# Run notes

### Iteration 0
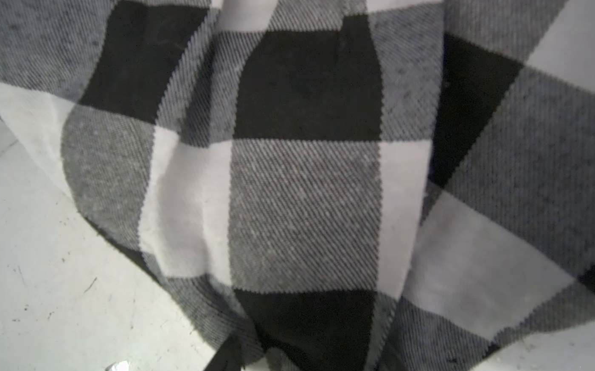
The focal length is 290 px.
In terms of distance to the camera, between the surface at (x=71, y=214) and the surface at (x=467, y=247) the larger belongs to the surface at (x=71, y=214).
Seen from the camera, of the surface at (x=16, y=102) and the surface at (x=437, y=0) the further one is the surface at (x=16, y=102).
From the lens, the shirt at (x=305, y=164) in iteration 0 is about 7.6 cm away.

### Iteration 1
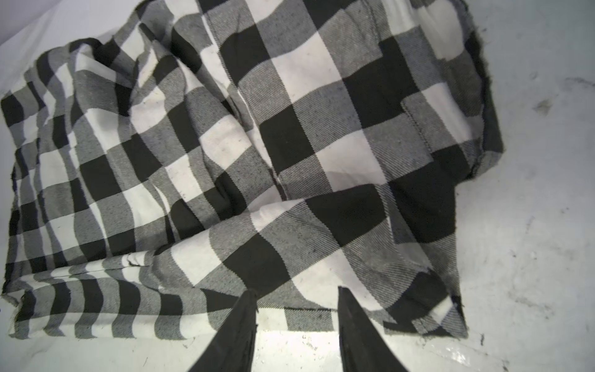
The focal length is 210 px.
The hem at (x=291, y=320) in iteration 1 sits 15.9 cm from the camera.
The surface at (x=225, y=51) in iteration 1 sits 18.0 cm from the camera.

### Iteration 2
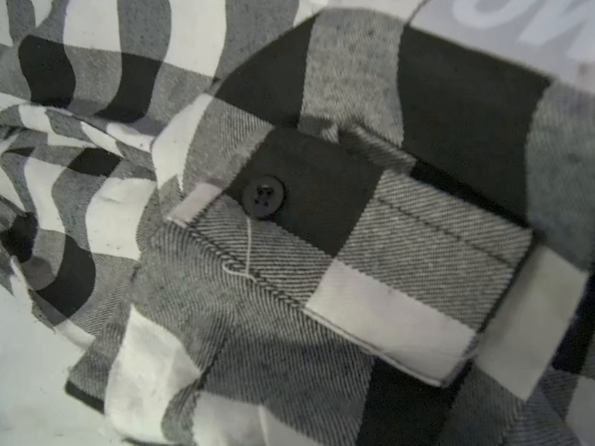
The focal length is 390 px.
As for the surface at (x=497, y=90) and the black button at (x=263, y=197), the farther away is the black button at (x=263, y=197).
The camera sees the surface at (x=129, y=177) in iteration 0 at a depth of 9.2 cm.

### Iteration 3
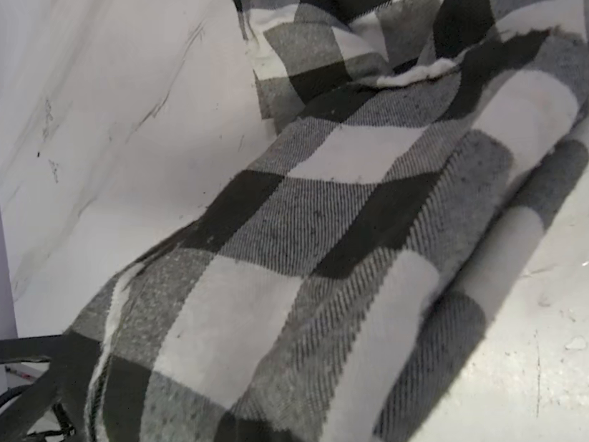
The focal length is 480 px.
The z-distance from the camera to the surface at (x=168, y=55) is 40.5 cm.
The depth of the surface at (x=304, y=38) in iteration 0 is 8.8 cm.
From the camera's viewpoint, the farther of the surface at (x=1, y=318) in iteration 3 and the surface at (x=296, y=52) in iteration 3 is the surface at (x=1, y=318) in iteration 3.
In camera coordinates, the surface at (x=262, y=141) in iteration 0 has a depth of 8.0 cm.
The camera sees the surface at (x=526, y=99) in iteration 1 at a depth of 13.1 cm.
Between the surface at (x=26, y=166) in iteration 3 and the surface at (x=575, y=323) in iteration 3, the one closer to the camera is the surface at (x=575, y=323) in iteration 3.
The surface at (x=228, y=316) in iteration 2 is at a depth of 9.9 cm.
